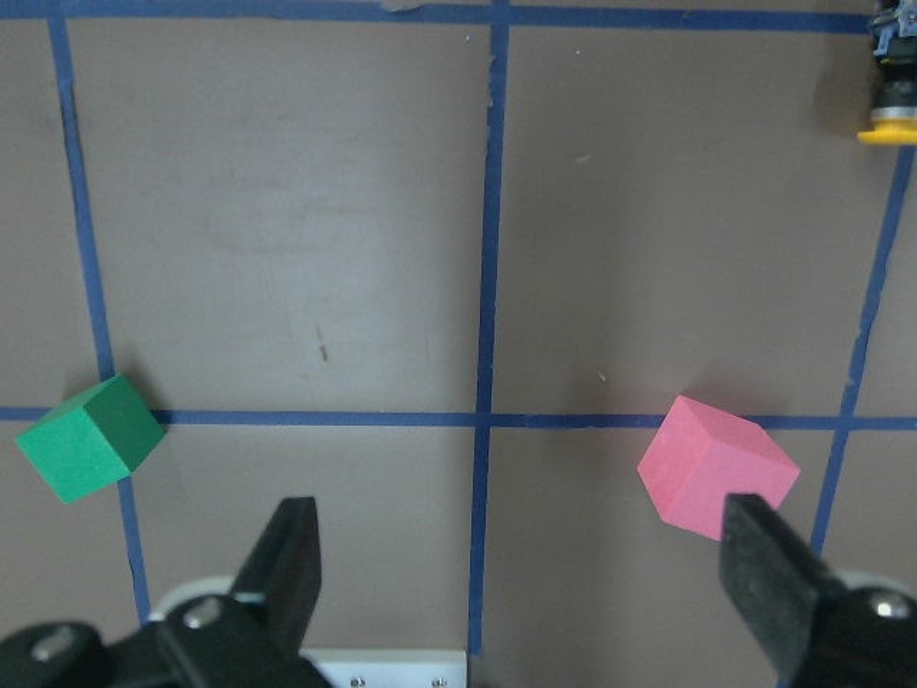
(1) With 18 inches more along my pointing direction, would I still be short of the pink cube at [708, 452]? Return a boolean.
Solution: False
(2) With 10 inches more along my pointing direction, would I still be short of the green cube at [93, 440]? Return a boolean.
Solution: False
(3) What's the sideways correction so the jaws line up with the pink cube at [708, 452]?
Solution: Right by 5 inches.
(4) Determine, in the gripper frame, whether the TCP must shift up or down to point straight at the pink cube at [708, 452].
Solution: Down.
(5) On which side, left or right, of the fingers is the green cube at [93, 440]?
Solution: Left.
